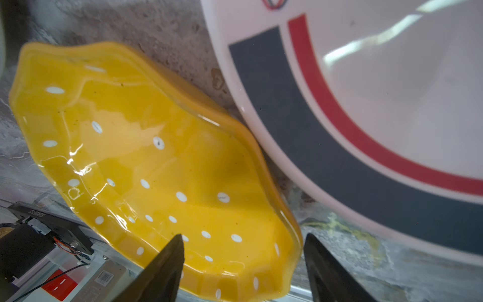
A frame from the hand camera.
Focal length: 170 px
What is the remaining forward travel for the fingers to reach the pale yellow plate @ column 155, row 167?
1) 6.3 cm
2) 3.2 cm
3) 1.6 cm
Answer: 2
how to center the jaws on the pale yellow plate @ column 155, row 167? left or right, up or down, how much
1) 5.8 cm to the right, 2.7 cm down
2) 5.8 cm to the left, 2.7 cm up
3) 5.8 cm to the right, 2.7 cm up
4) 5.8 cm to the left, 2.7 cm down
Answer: 2
